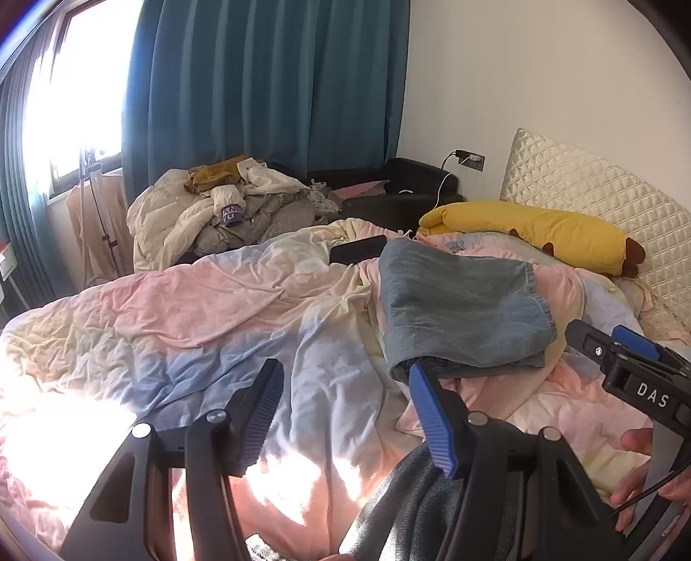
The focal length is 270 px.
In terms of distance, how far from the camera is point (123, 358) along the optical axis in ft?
1.12

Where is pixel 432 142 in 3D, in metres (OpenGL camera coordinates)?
(0.530, 0.854, -1.446)

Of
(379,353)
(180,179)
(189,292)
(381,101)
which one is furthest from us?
(381,101)

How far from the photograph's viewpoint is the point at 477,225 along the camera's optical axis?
35.39 inches

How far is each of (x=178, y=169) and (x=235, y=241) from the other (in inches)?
25.79

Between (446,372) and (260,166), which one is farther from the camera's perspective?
(260,166)

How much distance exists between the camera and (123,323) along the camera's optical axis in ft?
1.34

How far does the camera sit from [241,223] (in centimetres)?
100.2

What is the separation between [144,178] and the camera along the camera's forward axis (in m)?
1.08

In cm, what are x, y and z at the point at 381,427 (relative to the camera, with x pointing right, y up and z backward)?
(4.8, -19.2, -31.5)

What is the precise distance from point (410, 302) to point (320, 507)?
0.30 meters

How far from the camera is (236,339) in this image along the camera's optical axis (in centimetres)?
42.9

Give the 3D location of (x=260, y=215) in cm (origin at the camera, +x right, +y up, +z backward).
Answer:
(-34.7, 26.6, -104.3)

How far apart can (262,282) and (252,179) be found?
71.7 cm

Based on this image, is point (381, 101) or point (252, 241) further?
point (381, 101)

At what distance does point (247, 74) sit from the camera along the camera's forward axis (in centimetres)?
107.4

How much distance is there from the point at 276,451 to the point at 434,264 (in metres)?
0.38

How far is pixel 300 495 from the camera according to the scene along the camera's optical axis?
232 mm

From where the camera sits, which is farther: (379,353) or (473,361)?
(379,353)

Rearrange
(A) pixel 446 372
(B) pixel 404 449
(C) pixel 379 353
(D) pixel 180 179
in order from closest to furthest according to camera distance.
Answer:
(B) pixel 404 449 → (A) pixel 446 372 → (C) pixel 379 353 → (D) pixel 180 179

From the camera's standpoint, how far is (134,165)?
3.295ft

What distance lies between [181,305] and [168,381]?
18.5 centimetres

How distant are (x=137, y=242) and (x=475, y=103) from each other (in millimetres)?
1731
